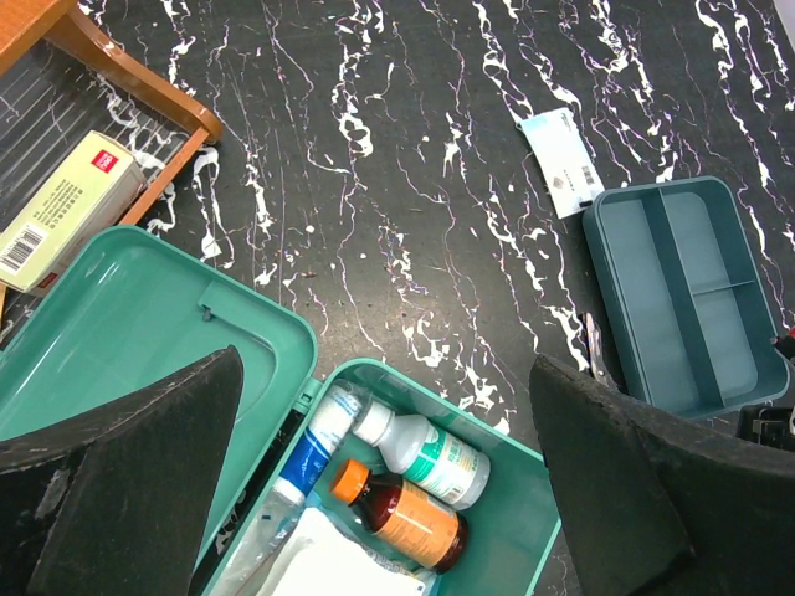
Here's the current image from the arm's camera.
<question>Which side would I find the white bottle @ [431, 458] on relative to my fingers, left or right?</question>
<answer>right</answer>
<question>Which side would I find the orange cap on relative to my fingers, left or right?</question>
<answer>left</answer>
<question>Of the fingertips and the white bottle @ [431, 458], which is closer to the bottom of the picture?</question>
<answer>the white bottle @ [431, 458]</answer>
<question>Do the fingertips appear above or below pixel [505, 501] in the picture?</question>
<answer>above</answer>
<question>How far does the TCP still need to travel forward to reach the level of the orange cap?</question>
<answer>3.8 centimetres</answer>
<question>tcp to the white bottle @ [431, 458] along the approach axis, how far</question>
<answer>5.4 centimetres</answer>
